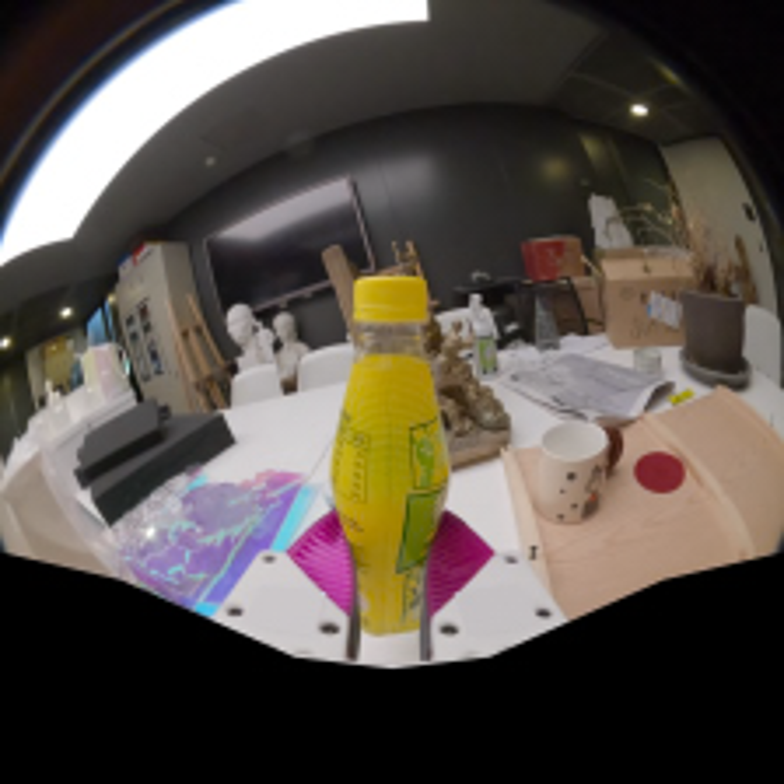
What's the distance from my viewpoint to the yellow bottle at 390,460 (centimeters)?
10.0
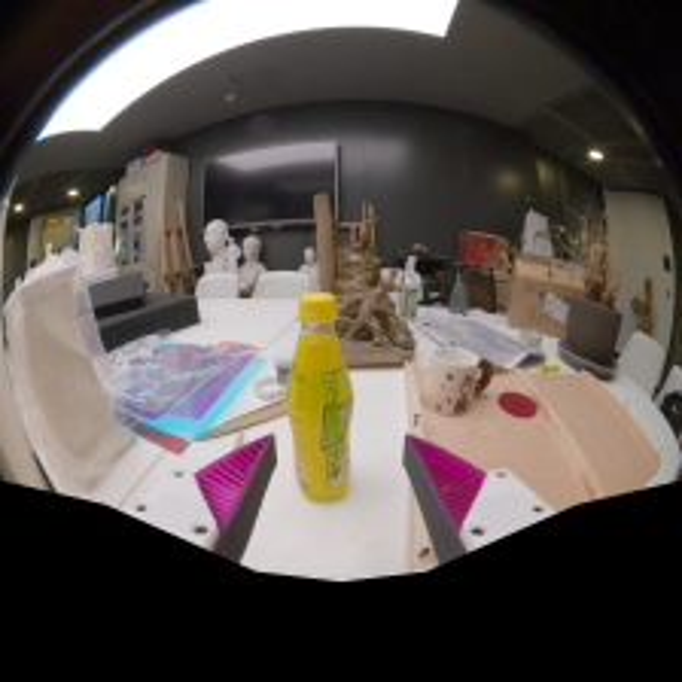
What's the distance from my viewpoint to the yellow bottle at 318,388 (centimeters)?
21.4
